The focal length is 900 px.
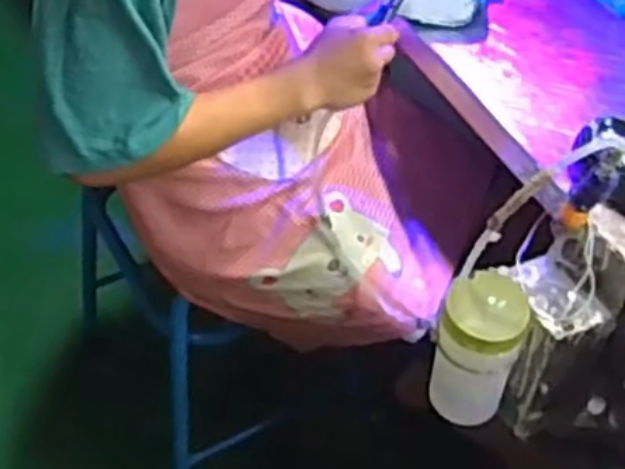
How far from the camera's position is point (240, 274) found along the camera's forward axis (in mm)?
999

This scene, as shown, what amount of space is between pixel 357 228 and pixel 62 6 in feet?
1.362

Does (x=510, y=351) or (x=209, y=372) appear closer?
(x=510, y=351)

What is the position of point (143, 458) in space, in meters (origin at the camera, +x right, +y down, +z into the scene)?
(-0.266, 0.352, 1.464)

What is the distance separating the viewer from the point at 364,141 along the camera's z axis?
1.091 meters

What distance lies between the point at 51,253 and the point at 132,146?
3.331 ft

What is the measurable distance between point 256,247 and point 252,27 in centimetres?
24.1

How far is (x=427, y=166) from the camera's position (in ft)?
3.700

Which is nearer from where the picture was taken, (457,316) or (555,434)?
(457,316)

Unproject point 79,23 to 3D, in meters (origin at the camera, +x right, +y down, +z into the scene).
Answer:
(-0.195, -0.177, 0.752)

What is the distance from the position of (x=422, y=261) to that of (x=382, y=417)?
1.613ft

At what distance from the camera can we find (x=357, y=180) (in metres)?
1.065

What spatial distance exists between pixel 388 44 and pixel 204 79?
0.657 ft

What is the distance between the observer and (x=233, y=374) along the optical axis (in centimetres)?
145.9

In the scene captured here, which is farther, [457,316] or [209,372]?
[209,372]

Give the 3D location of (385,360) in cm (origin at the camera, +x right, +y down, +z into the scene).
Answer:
(12.0, 20.4, 149.1)

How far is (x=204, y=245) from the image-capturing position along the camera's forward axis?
3.280 feet

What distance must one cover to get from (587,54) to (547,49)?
0.153 ft

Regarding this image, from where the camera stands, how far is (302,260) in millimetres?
1009

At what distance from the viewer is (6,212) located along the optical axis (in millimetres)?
1865

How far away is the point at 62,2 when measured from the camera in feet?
2.422
